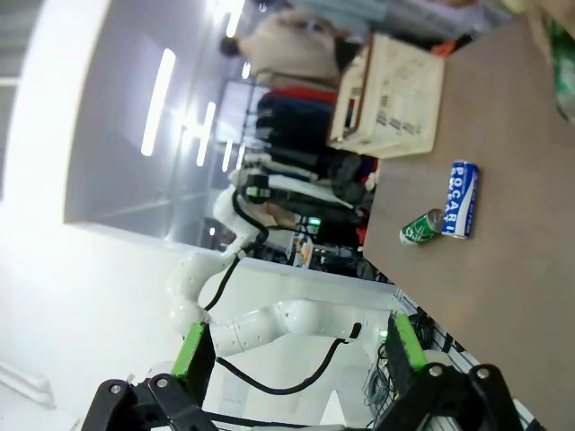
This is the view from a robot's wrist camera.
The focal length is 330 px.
**Question:** Is the spot at pixel (324, 387) located more distant from the camera compared to the spot at pixel (420, 124)? (yes/no)
**Answer:** Yes.

**Question:** Give an estimate of the distance between the spot at pixel (324, 387) and the spot at pixel (420, 124). [centimetres] A rough figure will do. Number only.
**Answer:** 157

**Question:** Looking at this photo, is the spot at pixel (75, 111) or the spot at pixel (155, 124) farther from where the picture was taken?
**Answer:** spot at pixel (155, 124)

**Question:** The spot at pixel (172, 110) from the spot at pixel (42, 164), distance (centimetres)? A rough figure will do. Number only.
**Answer:** 155

**Question:** Compute the depth of the spot at pixel (436, 337) in camera coordinates. [centimetres] A rough figure will do. Number only.
**Answer:** 73

**Question:** Tell me the distance from the viewpoint to the spot at pixel (172, 110). [centimetres] A rough figure will do. Number only.
**Answer:** 283

**Question:** How far from the camera would you say the spot at pixel (42, 164) is (centimetres)? A rough figure will do. Number only.
**Answer:** 150

